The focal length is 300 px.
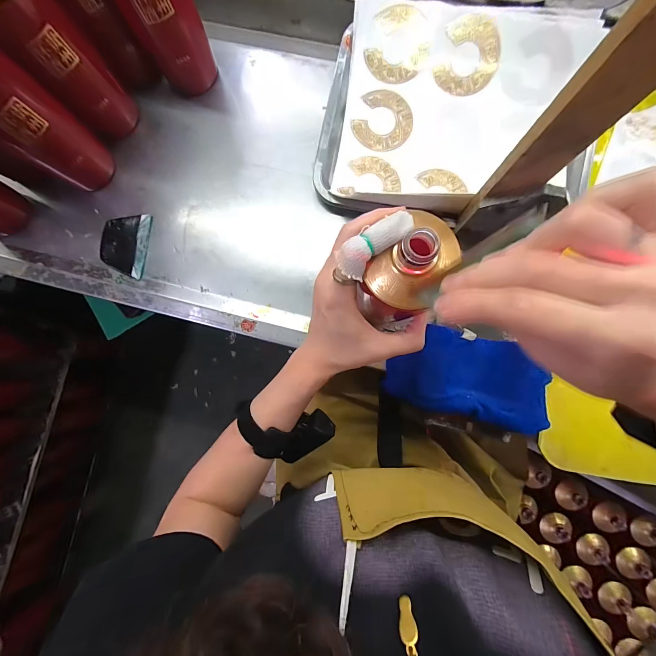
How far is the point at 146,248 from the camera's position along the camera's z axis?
0.424m

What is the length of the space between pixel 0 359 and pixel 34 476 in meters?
0.333

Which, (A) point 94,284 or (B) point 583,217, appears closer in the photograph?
(B) point 583,217

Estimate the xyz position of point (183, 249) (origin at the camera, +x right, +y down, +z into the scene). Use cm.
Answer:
(-20.2, -11.1, 41.9)

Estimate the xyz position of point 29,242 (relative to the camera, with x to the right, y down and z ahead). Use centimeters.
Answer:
(-44.2, -12.6, 44.3)

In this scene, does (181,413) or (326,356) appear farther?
(181,413)

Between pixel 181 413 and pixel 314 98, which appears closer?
pixel 314 98

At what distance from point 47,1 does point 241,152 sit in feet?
0.739

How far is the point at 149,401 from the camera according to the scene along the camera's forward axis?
105.9cm

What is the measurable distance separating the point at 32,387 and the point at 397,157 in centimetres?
98.3

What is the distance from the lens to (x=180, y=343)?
109.3cm

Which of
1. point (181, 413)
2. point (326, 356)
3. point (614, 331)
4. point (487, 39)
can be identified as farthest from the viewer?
point (181, 413)

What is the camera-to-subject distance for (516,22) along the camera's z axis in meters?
0.378

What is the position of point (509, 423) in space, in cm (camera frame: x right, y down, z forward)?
(20.7, 10.8, 33.9)

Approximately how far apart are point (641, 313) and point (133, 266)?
501mm

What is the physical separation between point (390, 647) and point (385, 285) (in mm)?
213

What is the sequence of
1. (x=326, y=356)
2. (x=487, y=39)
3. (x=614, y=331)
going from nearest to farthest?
(x=614, y=331)
(x=326, y=356)
(x=487, y=39)

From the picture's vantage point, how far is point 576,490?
764 millimetres

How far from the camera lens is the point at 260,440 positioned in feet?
1.004

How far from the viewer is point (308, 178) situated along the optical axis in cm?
41.7

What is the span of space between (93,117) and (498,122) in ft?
1.771

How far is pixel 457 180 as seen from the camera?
403mm

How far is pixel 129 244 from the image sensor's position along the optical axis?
1.368 feet
